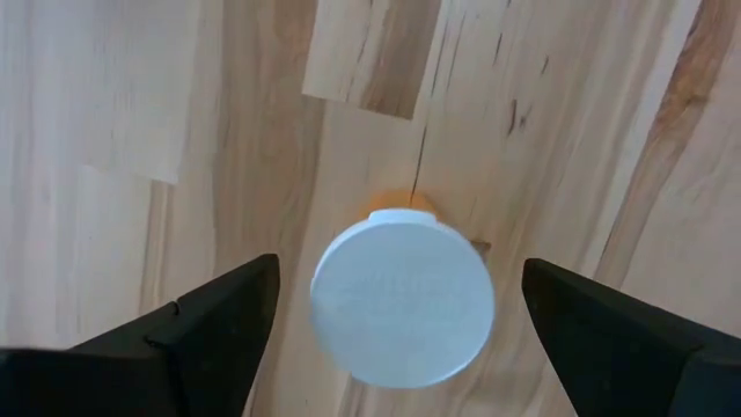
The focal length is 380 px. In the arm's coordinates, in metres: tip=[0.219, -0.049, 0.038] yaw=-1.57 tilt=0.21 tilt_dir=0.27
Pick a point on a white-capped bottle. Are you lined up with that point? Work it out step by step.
White-capped bottle: pixel (403, 304)
Spot straight below the gripper: (407, 277)
Gap right in the image ≈ -0.001 m
Gap up in the image ≈ -0.001 m
Image right, in the arm's axes = (cos(yaw), sin(yaw)) = (cos(-1.57), sin(-1.57)) = (0.001, -1.000)
Image up, in the arm's axes = (-sin(yaw), cos(yaw)) = (1.000, 0.001)
Move = gap right × image right + gap up × image up = -0.001 × (0.001, -1.000) + (-0.001) × (1.000, 0.001) = (-0.001, 0.001) m
New position = tip + move = (0.219, -0.049) + (-0.001, 0.001) = (0.218, -0.048) m
Length of the move = √((-0.001)² + 0.001²) = 0.001 m
Lined up (within 0.02 m)? 0.001 < 0.02, so yes
